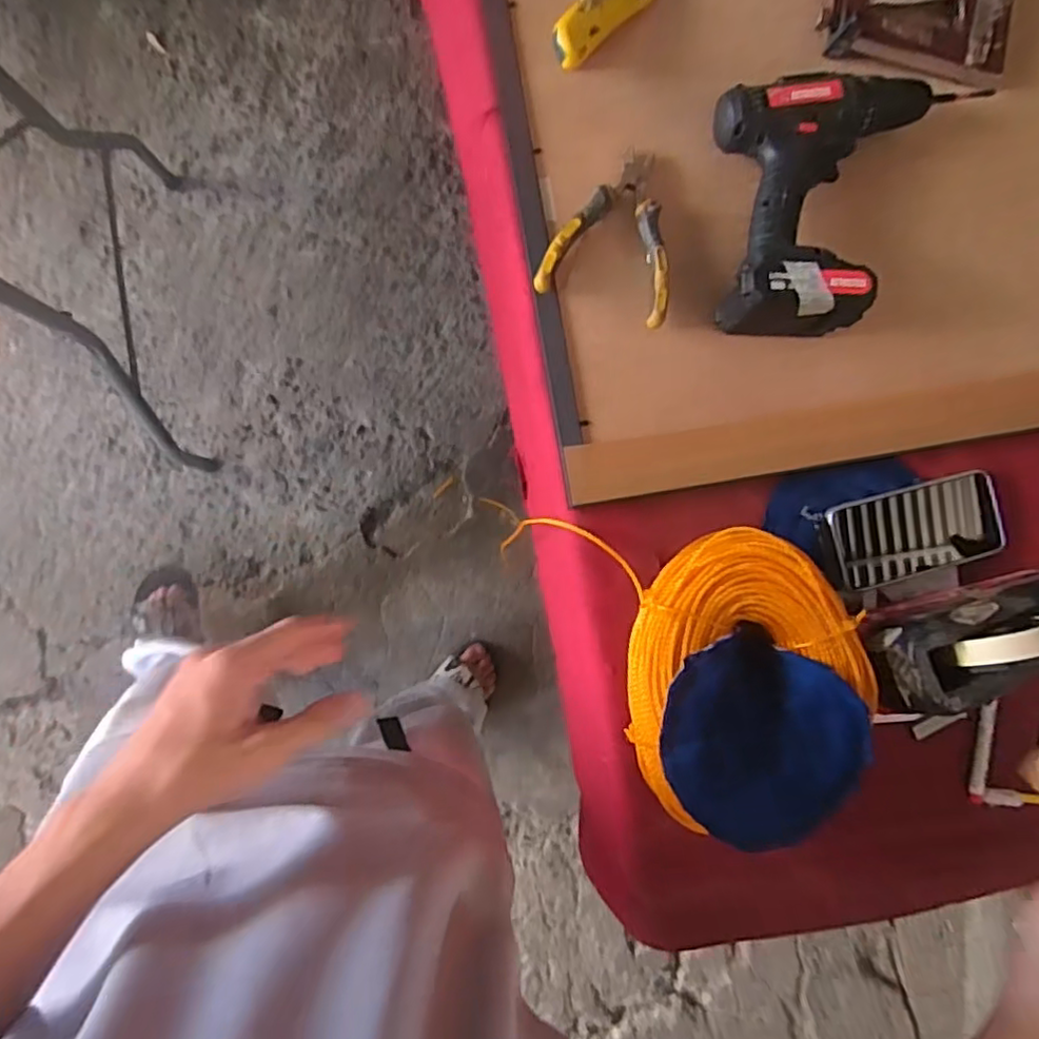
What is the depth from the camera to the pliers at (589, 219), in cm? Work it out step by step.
Edge pixels: (650, 154), (650, 329)
True size parallel to the image plane: about 14.7 cm
Apparent size = 329 - 154 = 175 px
Focal length: about 670 px
Depth = focal length * true size / apparent size = 670 * 14.7 / 175 = 56.3 cm
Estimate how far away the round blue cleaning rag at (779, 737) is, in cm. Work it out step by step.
Edge pixels: (671, 683), (855, 788)
True size parallel to the image plane: about 15.3 cm
Apparent size = sqrt((855 - 671)^2 + (788 - 683)^2) = 212 px
Depth = focal length * true size / apparent size = 670 * 15.3 / 212 = 48.4 cm
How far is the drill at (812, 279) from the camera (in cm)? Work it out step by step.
Edge pixels: (720, 95), (988, 95)
True size parallel to the image plane: about 22.3 cm
Apparent size = 988 - 720 = 268 px
Depth = focal length * true size / apparent size = 670 * 22.3 / 268 = 55.8 cm
